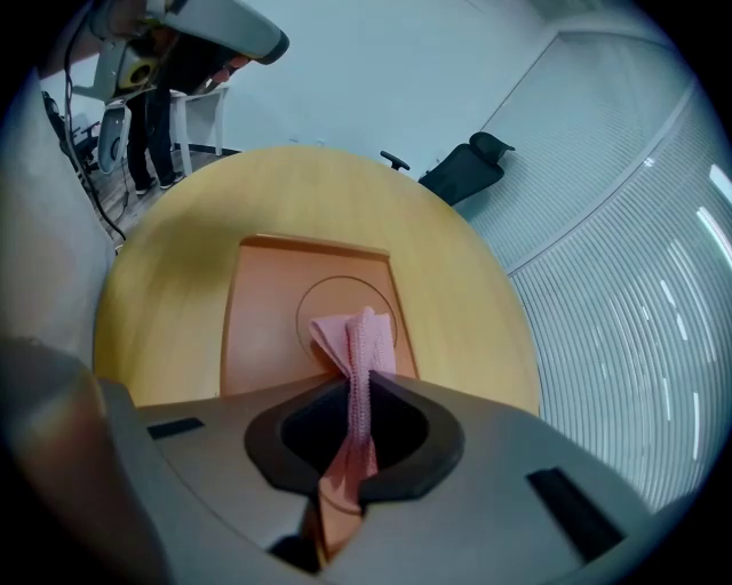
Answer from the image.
**pixel (416, 275) further than 20 centimetres from cam
Return a boolean.**
True

**the folded pink cloth located at (358, 342) further than 23 centimetres from cam
Return a boolean.**
False

**the flat orange box located at (269, 309) further than 30 centimetres from cam
Return a boolean.**
False

**pixel (289, 149) further than 20 centimetres from cam
Return a boolean.**
True

